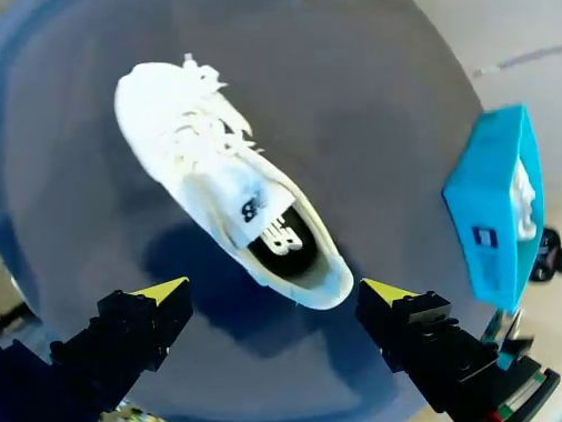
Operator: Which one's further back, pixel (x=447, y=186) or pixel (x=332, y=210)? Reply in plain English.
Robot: Of pixel (x=447, y=186) and pixel (x=332, y=210), the one farther from the camera is pixel (x=447, y=186).
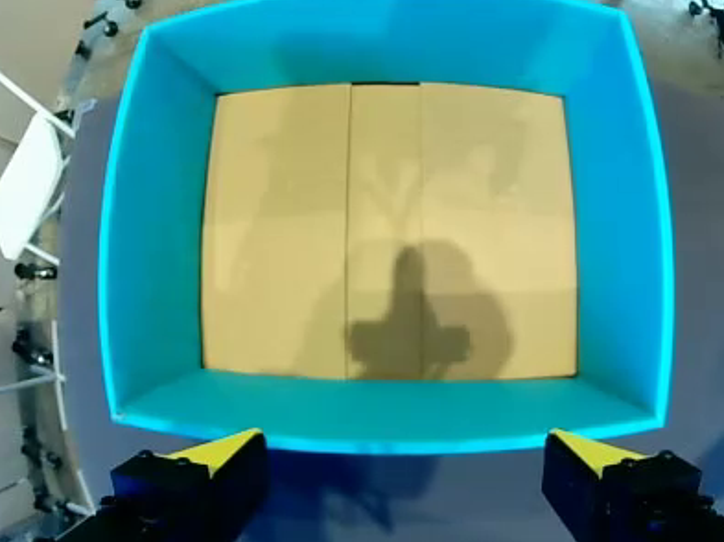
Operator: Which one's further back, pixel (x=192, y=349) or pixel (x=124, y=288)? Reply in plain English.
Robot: Of pixel (x=192, y=349) and pixel (x=124, y=288), the one farther from the camera is pixel (x=192, y=349).
